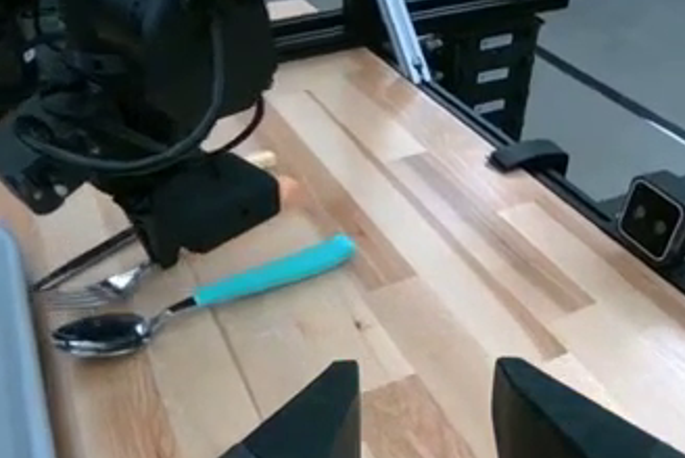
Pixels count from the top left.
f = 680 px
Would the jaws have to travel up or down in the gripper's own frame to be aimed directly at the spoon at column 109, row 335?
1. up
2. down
2
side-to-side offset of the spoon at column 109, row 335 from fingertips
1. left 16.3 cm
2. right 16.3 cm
1
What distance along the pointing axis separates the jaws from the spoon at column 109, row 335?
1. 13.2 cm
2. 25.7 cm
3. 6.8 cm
2
